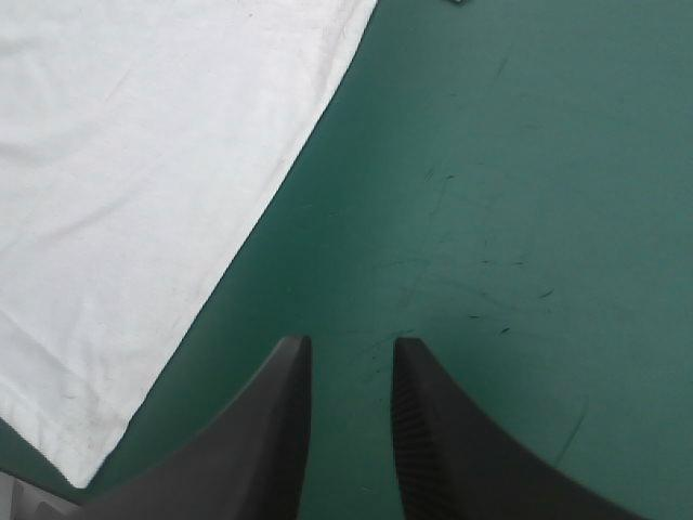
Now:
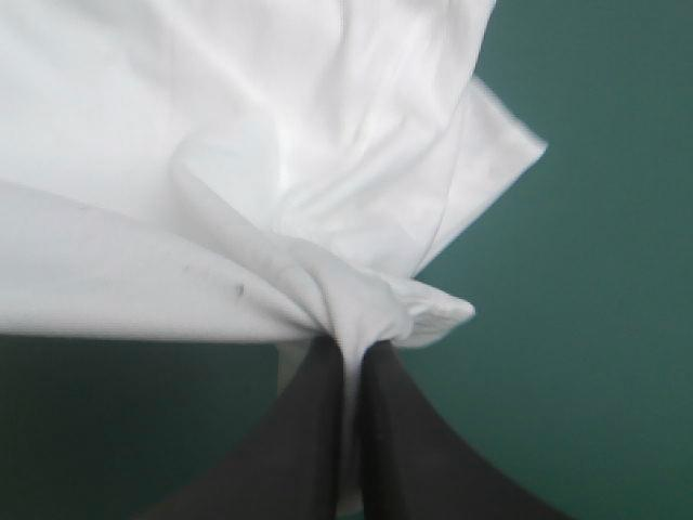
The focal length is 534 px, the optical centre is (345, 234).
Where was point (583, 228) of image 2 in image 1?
out of view
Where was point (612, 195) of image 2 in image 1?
out of view
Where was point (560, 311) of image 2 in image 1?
out of view
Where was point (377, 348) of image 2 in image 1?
on the gripper
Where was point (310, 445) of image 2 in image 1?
on the gripper
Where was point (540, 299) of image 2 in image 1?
out of view
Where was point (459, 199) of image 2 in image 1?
out of view
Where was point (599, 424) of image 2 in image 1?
out of view
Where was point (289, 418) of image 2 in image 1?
on the gripper
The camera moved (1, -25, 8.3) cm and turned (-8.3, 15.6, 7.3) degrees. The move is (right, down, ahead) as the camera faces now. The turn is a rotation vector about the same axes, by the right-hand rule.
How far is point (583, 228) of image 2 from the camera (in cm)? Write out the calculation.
Same point in image 1: out of view, so can't triangulate
Depth ≈ 26.3 cm
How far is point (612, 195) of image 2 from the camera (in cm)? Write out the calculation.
Same point in image 1: out of view, so can't triangulate
Depth ≈ 26.4 cm
